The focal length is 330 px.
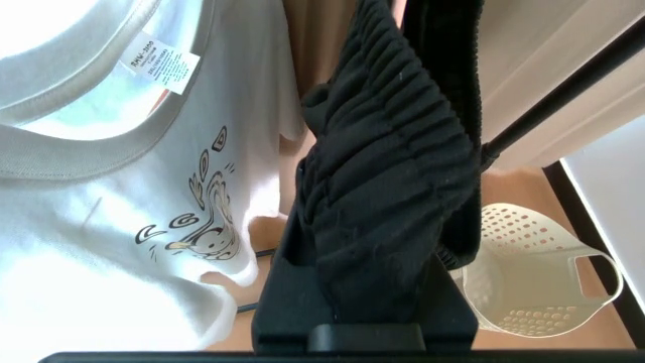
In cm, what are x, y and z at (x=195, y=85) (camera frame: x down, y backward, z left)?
(-8.1, -27.7, 10.6)

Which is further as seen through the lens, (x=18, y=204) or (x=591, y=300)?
(x=591, y=300)

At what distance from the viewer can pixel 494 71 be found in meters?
0.645

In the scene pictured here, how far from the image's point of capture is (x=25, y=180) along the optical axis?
16.1cm

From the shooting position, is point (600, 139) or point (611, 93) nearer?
point (611, 93)

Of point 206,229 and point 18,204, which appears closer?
point 18,204

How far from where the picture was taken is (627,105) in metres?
1.016

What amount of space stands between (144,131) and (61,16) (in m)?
0.083

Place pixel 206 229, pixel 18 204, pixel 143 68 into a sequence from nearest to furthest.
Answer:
pixel 18 204, pixel 143 68, pixel 206 229

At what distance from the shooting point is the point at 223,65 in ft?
1.015

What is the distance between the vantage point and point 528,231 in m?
1.098

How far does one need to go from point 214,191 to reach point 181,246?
0.265 feet

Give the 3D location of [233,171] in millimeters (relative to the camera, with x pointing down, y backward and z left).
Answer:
(-13, -481, 128)

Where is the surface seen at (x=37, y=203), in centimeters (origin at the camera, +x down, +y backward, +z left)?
(1.2, -17.2, 15.0)

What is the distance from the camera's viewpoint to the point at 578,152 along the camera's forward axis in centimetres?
136.7

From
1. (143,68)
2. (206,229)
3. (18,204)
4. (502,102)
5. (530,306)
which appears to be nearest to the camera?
(18,204)

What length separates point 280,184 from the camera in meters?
0.790

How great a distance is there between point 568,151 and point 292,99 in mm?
1413

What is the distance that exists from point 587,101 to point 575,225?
0.705m

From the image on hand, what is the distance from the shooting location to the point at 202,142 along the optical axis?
13.02 inches

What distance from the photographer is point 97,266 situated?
0.231m

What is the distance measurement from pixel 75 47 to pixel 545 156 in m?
1.643

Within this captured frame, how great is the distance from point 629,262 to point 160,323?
1569 mm
